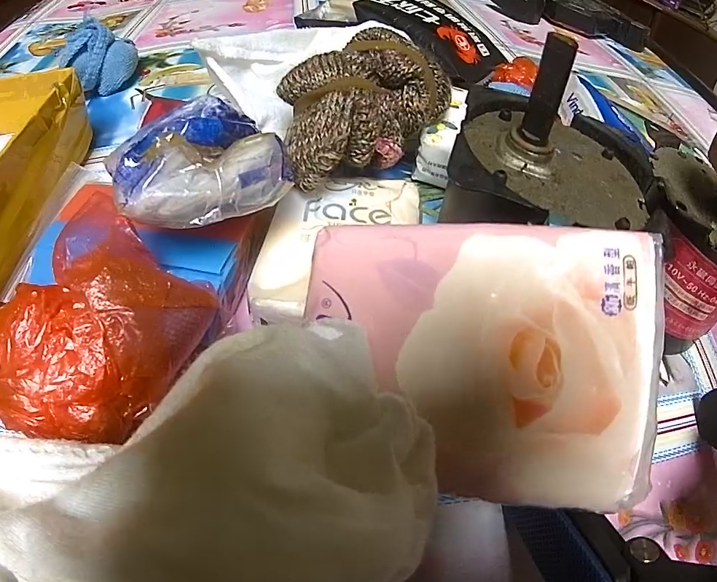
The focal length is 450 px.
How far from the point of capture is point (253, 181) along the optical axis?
11.2cm

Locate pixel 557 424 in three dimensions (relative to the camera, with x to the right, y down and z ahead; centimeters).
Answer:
(3.6, 2.3, 7.3)

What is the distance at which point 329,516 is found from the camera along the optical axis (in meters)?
0.064

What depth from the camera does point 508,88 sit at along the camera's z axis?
0.651 feet

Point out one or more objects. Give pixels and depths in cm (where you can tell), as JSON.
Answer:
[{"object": "tissue pack", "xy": [516, 350], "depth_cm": 7.7}, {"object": "cloth", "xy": [203, 503]}, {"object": "crumpled bag", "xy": [72, 358], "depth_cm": 8.7}]

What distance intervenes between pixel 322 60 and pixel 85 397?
0.132 m

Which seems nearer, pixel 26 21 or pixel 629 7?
pixel 26 21

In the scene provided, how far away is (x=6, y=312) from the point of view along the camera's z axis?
0.090m

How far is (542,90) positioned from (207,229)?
100 mm

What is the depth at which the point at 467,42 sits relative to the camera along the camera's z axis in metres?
0.221

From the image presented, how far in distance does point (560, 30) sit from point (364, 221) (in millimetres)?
407

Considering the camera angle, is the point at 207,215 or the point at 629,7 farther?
the point at 629,7

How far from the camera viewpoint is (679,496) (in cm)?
10.9

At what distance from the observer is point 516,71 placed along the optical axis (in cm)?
20.0

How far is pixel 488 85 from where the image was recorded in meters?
0.204

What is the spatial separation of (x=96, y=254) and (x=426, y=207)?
0.396 feet

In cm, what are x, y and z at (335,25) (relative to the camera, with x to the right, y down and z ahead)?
(-1.0, -15.9, 23.5)

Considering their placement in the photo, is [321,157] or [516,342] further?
[321,157]
